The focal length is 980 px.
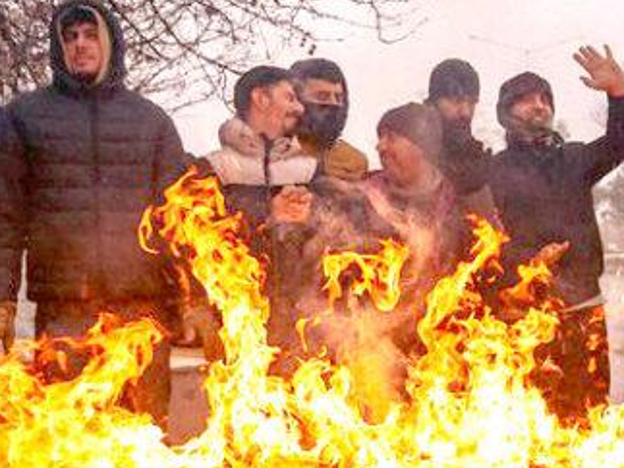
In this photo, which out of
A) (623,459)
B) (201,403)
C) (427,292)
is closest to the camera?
(623,459)

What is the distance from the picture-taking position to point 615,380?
14.1 metres

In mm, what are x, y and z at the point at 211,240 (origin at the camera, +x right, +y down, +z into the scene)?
(-473, 39, 4913)

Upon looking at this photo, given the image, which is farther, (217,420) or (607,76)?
(607,76)

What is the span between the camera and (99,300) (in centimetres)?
527

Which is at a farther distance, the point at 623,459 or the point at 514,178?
the point at 514,178

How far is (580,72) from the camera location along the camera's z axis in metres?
5.48

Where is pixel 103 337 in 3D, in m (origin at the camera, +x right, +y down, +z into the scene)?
(-1.04, 0.53, 5.20)

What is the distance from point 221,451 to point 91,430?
2.37 ft

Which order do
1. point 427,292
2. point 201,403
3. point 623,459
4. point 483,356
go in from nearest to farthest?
1. point 623,459
2. point 483,356
3. point 427,292
4. point 201,403

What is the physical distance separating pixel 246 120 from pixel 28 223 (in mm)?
1269

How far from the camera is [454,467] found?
339cm

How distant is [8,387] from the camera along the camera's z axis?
15.3 feet

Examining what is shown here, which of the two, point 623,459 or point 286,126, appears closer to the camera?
point 623,459

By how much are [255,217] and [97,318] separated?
95cm

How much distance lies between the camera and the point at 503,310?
5387 mm

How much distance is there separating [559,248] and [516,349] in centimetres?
128

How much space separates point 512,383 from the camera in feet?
12.9

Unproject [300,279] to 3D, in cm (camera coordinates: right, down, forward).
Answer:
(-5, 24, 519)

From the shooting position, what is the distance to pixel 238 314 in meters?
4.29

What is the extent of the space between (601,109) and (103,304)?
12.5 ft

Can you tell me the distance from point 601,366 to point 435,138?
1.63m

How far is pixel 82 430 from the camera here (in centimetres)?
436
